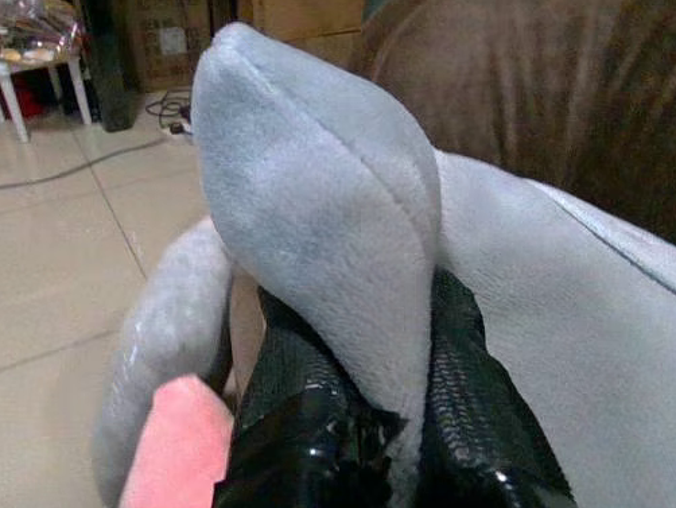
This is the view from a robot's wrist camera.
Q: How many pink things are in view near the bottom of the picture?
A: Just one
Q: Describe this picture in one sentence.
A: A black gripper is pinching part of a soft grey plush item beside a brown couch, with a tiled floor, a cable and cardboard boxes in the background.
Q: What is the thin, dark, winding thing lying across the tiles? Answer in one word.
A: Cable
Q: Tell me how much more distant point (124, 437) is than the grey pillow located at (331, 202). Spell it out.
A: Fifty-seven centimetres
